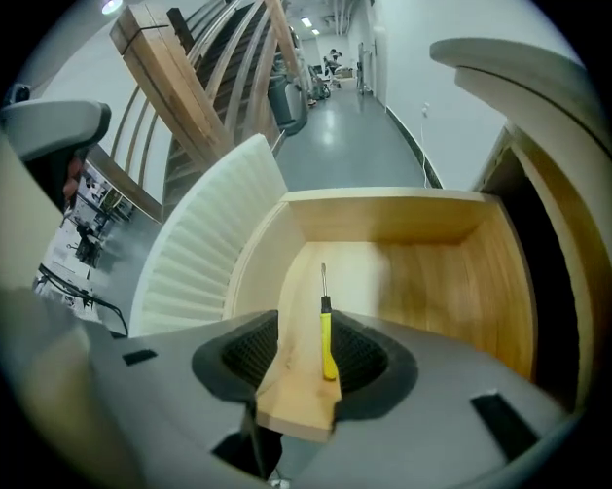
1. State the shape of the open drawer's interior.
It is a shallow, roughly rectangular box with an open top.
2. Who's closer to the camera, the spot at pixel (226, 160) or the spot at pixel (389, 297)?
the spot at pixel (226, 160)
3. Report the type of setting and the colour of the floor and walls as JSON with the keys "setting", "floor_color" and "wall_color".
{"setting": "indoor workspace", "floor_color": "grey", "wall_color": "white"}
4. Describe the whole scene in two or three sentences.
A gripper with dark textured fingers is positioned over an open wooden drawer, with a yellow-handled screwdriver between the fingers. Beyond the drawer, a room with a shiny grey floor and white walls stretches back, with wooden beams on the left and a desk area far away.
